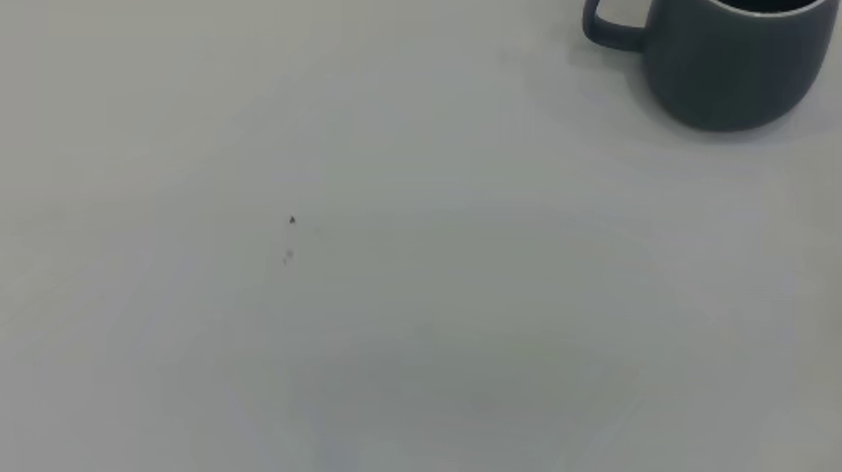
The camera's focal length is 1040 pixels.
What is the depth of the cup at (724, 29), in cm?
54.8
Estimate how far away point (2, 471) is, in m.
0.49
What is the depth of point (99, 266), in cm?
53.7
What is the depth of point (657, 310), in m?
0.52
